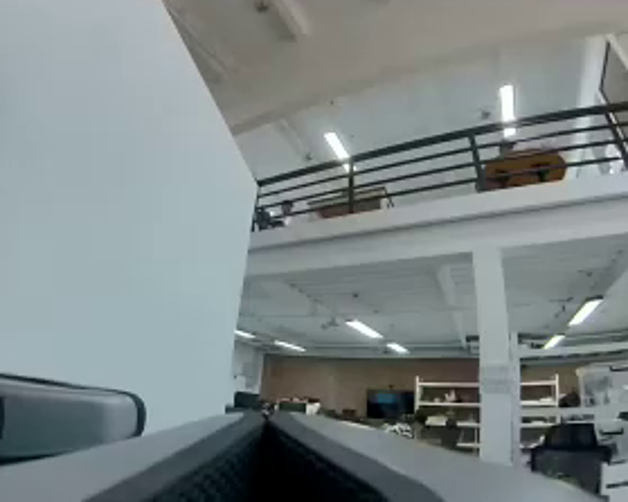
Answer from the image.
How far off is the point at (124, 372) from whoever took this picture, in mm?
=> 735 mm
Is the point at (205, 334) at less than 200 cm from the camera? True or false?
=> true
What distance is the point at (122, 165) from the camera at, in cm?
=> 76.5 cm
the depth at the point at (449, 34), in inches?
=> 133.4 in
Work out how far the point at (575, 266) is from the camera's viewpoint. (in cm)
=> 306.6 cm
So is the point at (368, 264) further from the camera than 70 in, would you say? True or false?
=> true
